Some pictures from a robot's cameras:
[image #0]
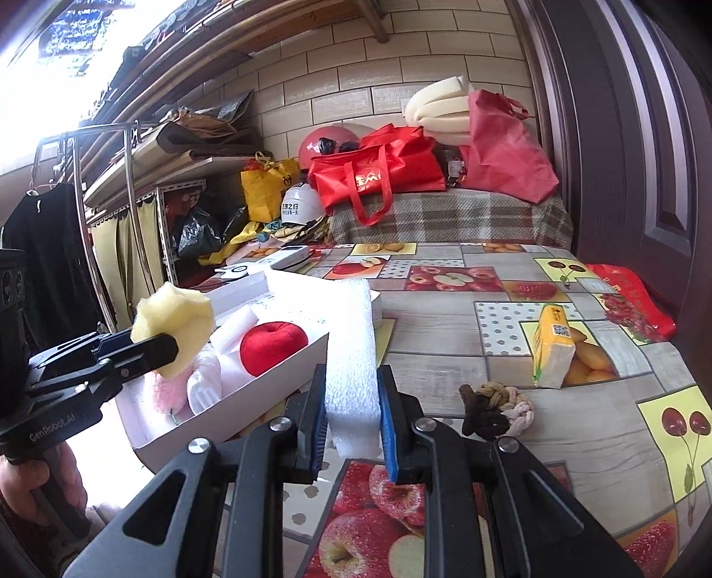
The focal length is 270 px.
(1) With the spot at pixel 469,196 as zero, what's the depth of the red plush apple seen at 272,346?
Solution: about -0.441m
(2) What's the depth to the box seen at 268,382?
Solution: about 0.210m
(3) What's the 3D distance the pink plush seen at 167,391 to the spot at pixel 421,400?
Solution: about 0.219m
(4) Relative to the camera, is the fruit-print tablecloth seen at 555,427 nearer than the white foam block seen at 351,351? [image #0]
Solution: no
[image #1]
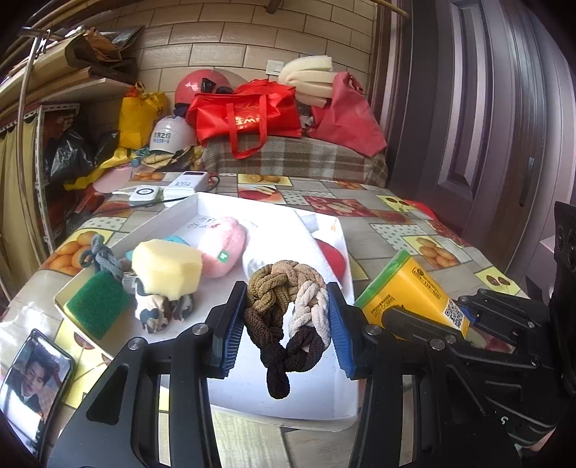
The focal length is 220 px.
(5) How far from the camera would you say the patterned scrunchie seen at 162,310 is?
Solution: about 0.159m
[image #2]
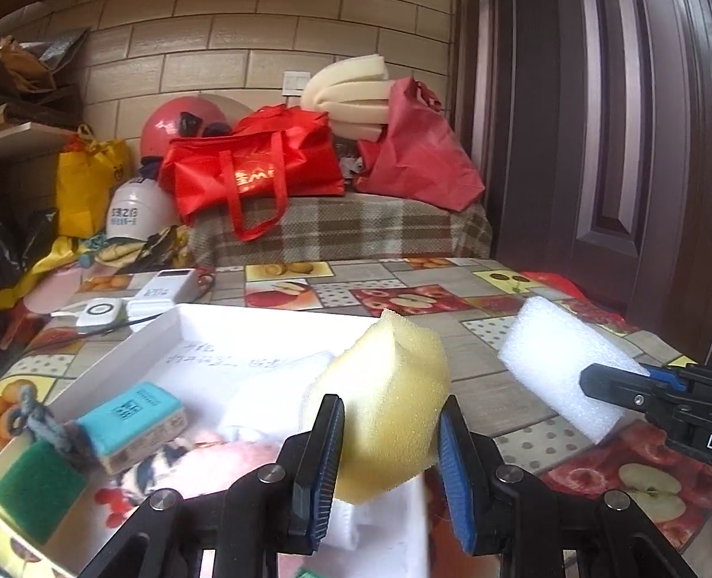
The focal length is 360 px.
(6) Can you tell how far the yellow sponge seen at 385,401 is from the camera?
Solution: about 0.099m
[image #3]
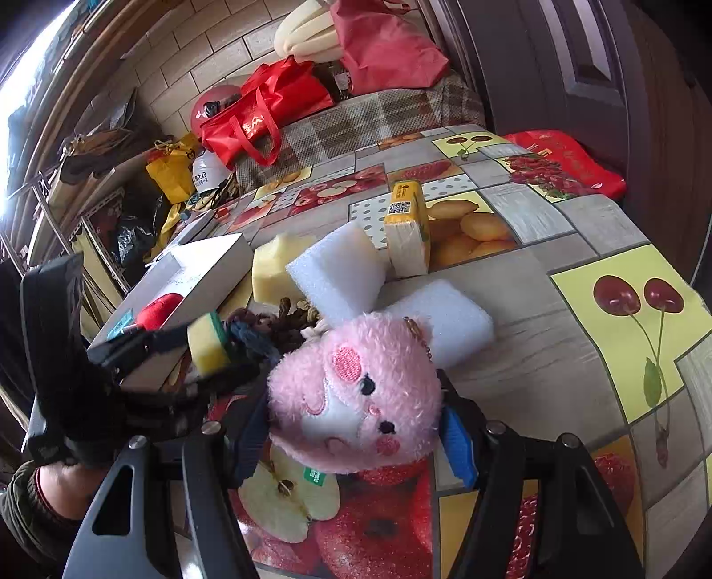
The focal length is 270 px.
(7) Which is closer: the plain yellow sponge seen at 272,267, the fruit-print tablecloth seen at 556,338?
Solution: the fruit-print tablecloth
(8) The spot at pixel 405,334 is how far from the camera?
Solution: about 0.094m
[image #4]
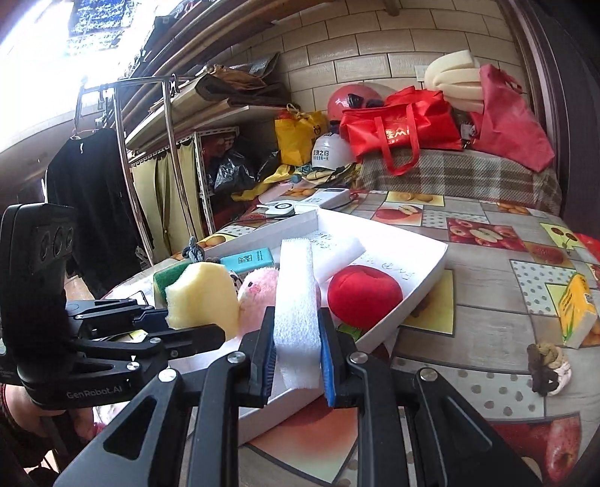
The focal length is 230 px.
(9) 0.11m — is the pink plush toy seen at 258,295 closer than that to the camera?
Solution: no
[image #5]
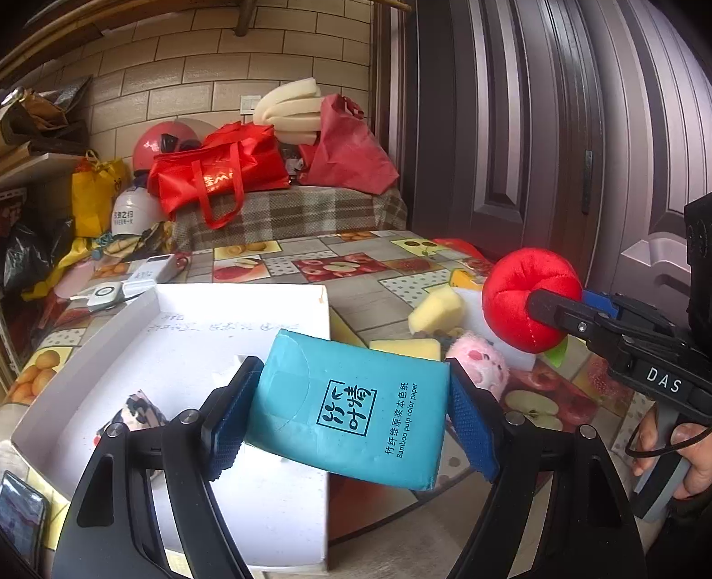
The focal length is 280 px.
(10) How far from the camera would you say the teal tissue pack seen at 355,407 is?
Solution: about 0.090m
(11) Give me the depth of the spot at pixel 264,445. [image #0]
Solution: about 0.067m
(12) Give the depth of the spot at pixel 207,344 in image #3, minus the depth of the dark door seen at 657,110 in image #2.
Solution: -0.375m
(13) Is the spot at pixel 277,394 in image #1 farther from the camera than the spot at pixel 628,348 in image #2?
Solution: no
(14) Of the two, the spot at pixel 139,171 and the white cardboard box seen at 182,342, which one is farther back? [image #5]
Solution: the spot at pixel 139,171
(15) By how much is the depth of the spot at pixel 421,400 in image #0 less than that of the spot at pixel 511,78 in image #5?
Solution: 0.377m
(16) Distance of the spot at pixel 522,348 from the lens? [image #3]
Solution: about 0.133m
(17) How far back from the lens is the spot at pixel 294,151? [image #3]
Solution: about 0.687m
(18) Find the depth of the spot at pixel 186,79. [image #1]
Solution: about 0.669m
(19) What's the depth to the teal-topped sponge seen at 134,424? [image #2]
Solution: about 0.194m
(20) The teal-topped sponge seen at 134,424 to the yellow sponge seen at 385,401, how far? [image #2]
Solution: about 0.190m
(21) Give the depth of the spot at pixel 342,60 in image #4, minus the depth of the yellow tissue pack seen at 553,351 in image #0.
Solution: 0.639m
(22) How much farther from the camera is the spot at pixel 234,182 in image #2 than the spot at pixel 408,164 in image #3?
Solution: 0.322m
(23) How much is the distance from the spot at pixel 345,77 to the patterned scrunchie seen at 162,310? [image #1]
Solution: about 0.890m
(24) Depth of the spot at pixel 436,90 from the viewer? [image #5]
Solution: about 0.788m
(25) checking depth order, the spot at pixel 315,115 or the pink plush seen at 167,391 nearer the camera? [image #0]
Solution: the pink plush seen at 167,391
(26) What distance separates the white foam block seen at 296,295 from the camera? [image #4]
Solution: about 0.113m
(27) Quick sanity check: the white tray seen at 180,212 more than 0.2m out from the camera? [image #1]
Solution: yes
